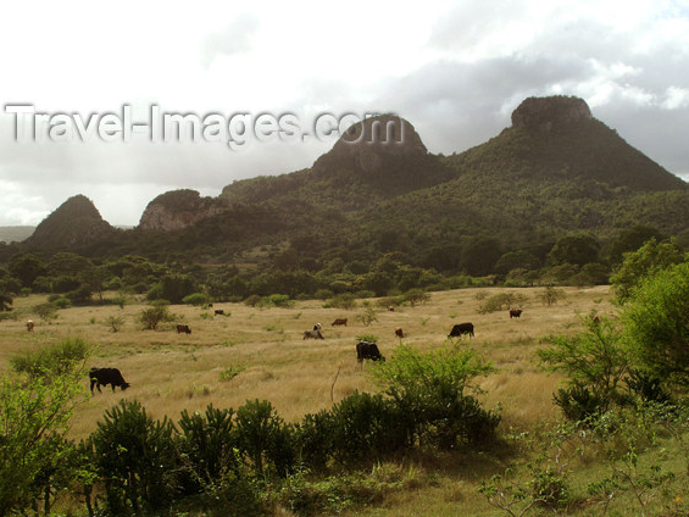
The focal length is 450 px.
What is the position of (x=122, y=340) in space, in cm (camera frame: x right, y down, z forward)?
(-1524, 569, 3164)

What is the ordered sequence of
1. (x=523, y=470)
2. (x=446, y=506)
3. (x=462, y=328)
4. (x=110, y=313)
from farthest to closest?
(x=110, y=313)
(x=462, y=328)
(x=523, y=470)
(x=446, y=506)

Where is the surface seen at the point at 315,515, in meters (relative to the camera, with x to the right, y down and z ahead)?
(-0.40, 3.60, 6.34)

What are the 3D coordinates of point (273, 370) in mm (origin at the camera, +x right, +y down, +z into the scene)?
(-2954, 4710, 19090)

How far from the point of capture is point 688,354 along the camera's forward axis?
910 cm

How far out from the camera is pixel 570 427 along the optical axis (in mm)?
8228

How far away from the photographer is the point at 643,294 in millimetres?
10039

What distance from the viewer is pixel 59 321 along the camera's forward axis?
47.5 m

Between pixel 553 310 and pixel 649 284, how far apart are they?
100 ft

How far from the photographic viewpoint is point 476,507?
613 cm

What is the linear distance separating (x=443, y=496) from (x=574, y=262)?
79911mm

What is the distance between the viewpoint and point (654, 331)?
9351 mm

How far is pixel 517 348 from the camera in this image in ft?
65.1

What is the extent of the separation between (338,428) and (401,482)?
1.71 metres

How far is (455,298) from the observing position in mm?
58644

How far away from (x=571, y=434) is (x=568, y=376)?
10.6ft

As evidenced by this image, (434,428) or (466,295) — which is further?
(466,295)

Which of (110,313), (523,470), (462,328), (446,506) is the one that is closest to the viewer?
(446,506)

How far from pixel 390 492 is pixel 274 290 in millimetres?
70722

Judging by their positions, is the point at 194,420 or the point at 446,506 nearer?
the point at 446,506

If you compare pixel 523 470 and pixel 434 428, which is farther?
pixel 434 428

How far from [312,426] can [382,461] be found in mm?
1448

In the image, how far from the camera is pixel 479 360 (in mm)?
11175
